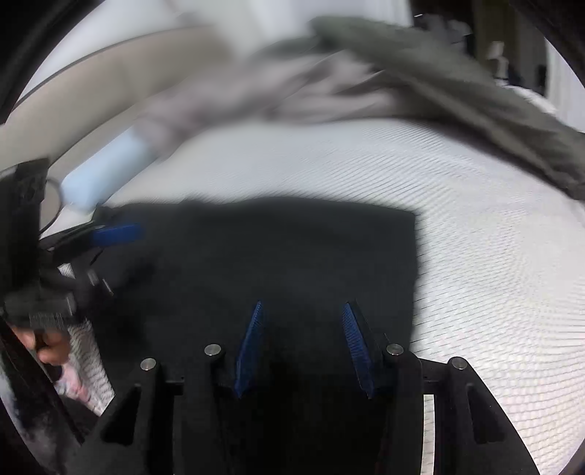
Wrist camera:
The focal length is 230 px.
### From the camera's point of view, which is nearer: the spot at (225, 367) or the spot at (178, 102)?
spot at (225, 367)

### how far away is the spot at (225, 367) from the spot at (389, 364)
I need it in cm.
5.4

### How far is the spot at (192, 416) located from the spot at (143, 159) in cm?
71.4

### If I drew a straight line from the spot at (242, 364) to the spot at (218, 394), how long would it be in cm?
1.5

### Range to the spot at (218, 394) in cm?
5.2

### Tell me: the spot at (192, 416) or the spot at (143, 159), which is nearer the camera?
spot at (192, 416)

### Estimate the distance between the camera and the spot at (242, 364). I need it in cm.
6.5

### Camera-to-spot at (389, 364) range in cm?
6.2

